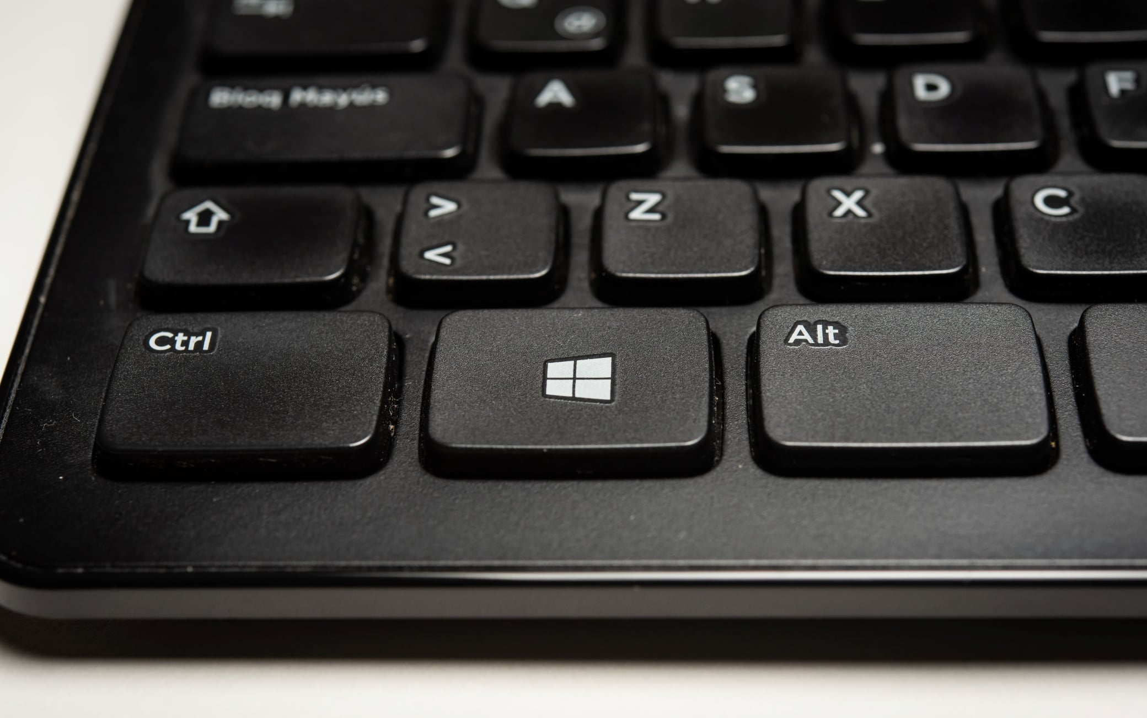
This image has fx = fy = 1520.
How do the windows key at column 571, row 394 and the caps lock key at column 330, row 127 compare, which is closer to the camera?
the windows key
Find the distance between the black keycap at column 250, row 397 and the camera. [cm] Round it.
13 cm
Using depth, how far is the black keycap at column 250, row 397 from the windows key at column 571, row 394 in cm? Round it.
3 cm
From where this photo was taken, how far away is the spot at column 735, row 294 in cm? Round it.
14 cm
Find the distance between the spot at column 992, row 99 and the camera. [cm] Round it.
15 cm
How far does the spot at column 387, row 414 lie from the point of view of this shot in cm? Round it.
13 cm
